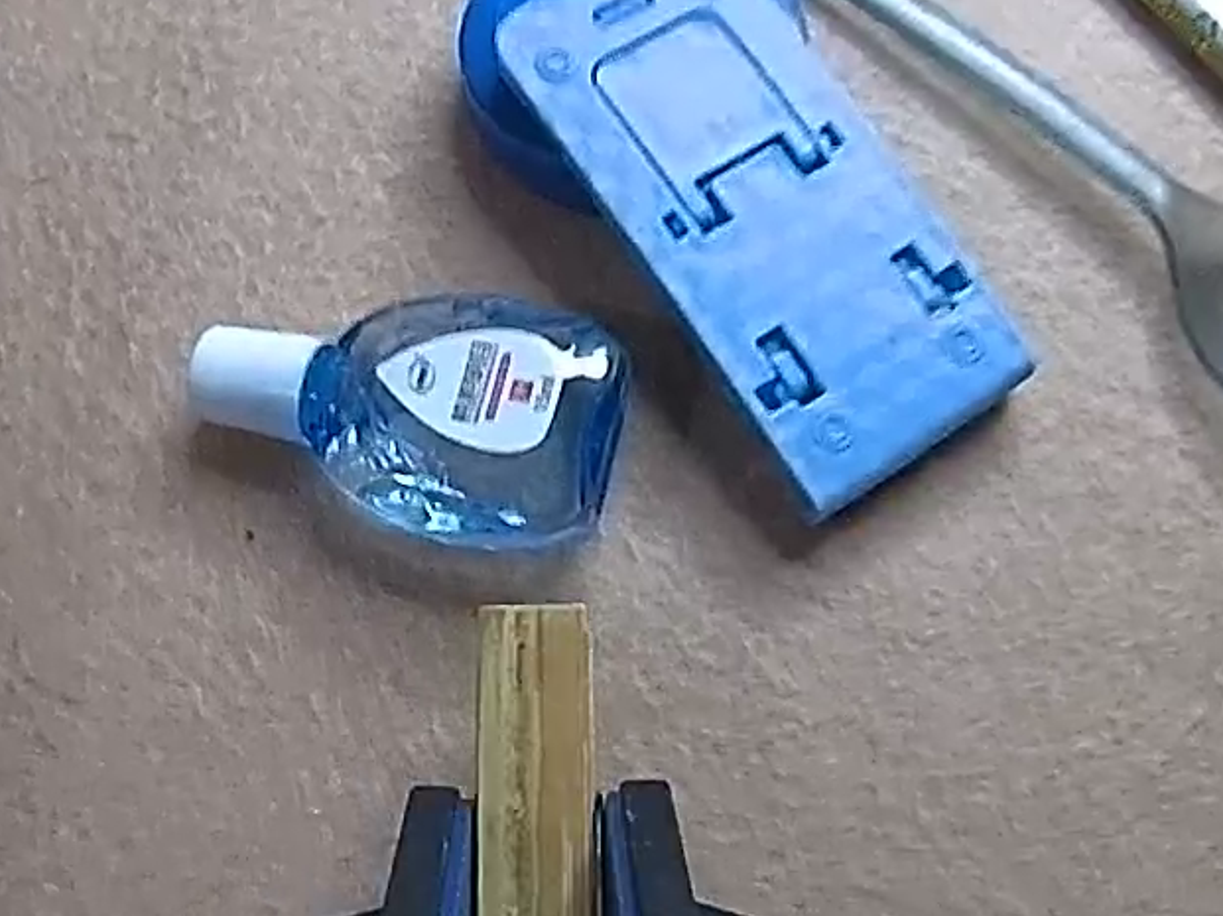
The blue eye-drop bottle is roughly 2.8 centimeters across.
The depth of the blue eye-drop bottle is 14.0 centimeters.
